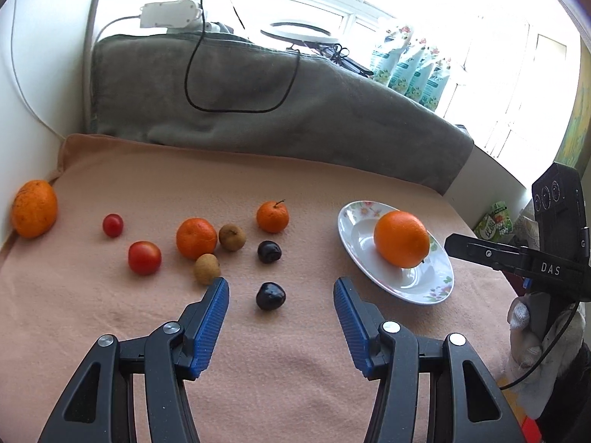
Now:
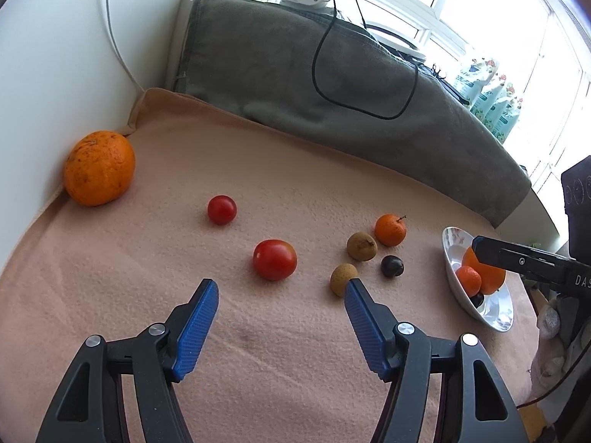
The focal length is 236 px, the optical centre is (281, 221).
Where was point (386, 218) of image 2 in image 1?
[264, 206]
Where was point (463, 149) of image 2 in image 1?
[372, 120]
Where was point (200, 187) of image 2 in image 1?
[103, 210]
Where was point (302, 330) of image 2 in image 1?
[162, 313]
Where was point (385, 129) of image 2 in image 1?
[272, 121]
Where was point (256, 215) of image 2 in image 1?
[141, 225]
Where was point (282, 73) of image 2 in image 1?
[170, 96]
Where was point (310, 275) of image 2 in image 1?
[178, 268]
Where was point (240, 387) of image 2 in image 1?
hidden
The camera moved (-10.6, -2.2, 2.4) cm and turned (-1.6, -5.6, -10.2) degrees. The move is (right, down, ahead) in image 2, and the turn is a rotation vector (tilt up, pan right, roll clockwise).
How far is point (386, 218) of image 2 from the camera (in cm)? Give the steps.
Same point in image 1: (264, 206)
Lens distortion: too large to triangulate
Depth by eye ≈ 24.2 cm
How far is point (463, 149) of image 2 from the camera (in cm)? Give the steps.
Same point in image 1: (372, 120)
Lens distortion: too large to triangulate
Depth by eye ≈ 31.9 cm
